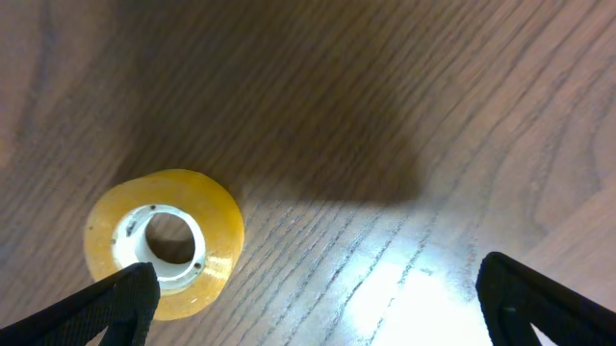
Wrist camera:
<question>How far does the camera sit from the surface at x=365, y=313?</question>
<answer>around 13.4 cm</answer>
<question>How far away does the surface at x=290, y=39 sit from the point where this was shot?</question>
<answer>around 11.7 cm</answer>
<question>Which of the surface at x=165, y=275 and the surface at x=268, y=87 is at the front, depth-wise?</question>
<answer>the surface at x=165, y=275</answer>
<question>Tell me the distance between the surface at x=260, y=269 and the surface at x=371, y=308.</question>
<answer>around 5.1 cm</answer>
